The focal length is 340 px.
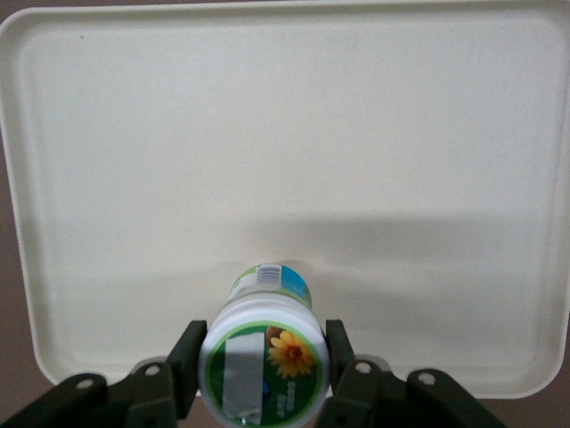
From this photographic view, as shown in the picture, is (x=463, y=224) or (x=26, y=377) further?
(x=26, y=377)

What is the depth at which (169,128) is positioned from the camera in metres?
0.237

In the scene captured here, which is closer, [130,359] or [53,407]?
[53,407]

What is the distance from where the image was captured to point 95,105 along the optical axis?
236 mm

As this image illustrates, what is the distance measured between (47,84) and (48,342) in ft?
0.632

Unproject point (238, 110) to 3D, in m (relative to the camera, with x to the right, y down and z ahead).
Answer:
(-0.035, -0.071, 0.234)

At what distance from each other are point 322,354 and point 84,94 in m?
0.231

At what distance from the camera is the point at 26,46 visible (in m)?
0.231

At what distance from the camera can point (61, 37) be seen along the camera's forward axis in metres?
0.230

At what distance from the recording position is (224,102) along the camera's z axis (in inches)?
9.18

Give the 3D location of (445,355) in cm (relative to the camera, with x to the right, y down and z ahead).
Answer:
(11.8, 10.6, 25.7)

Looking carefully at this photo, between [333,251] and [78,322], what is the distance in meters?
0.203

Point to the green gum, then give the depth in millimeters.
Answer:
(264, 366), 134 millimeters

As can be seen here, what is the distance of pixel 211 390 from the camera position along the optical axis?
133 mm

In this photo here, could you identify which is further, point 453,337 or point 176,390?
point 453,337

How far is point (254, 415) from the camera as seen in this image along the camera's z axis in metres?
0.134

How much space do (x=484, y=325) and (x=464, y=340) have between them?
1.9 centimetres

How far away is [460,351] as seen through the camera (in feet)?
0.839

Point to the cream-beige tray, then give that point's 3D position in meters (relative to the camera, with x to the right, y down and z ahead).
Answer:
[285,134], at (-0.003, -0.055, 0.235)
